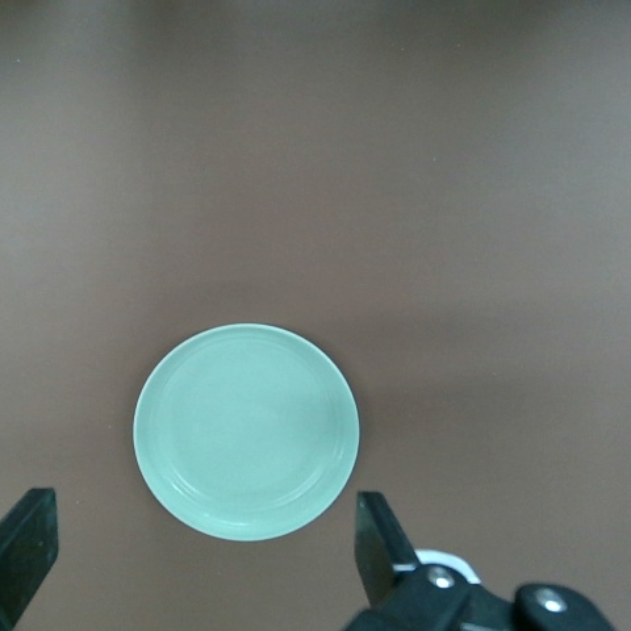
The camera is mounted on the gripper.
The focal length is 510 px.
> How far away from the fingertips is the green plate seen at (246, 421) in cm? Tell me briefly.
Something like 30.7 cm.
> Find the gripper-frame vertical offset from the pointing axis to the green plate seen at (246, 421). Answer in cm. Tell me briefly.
It's 7.1 cm down in the gripper's frame.
